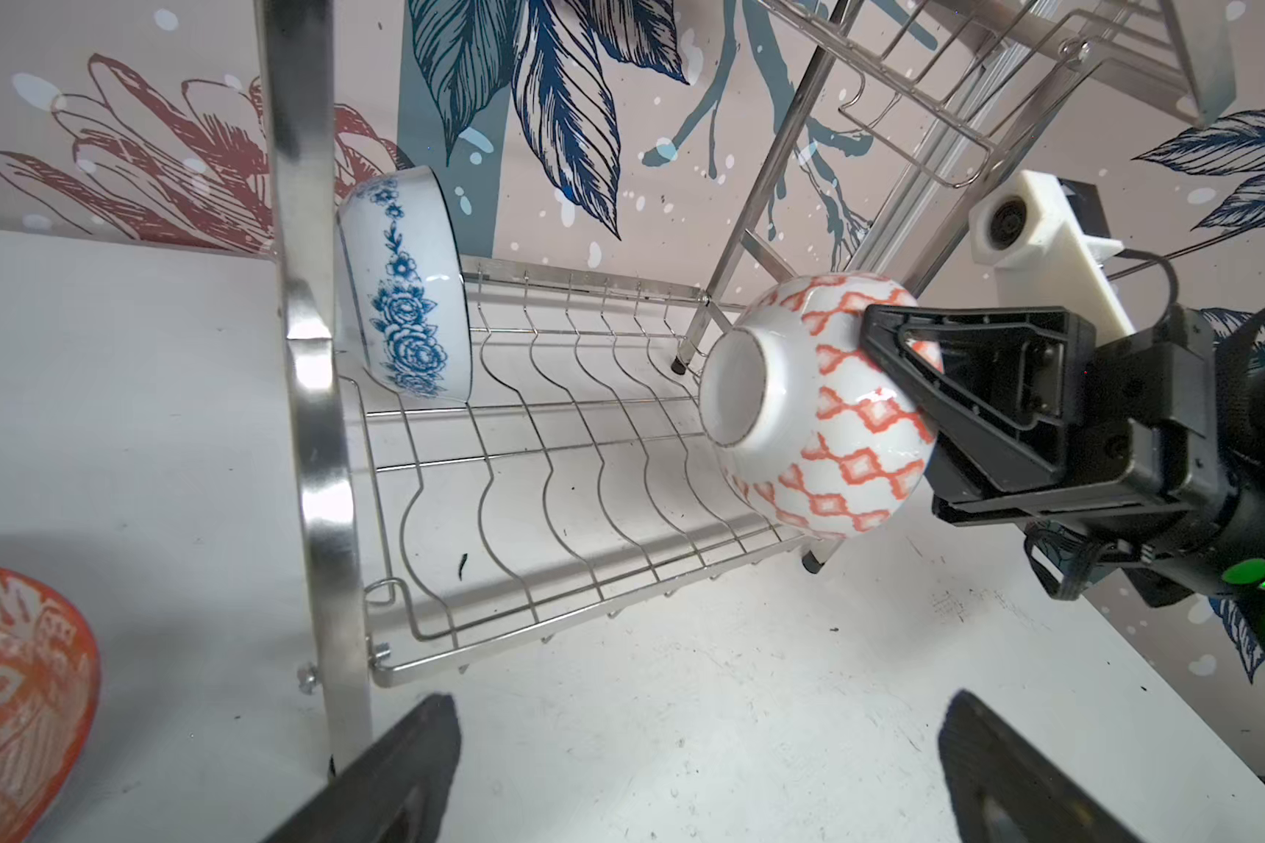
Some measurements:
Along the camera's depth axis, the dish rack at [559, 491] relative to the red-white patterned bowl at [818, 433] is farther.
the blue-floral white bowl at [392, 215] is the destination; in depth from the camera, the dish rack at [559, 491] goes closer
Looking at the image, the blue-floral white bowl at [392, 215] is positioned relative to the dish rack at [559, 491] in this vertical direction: up.
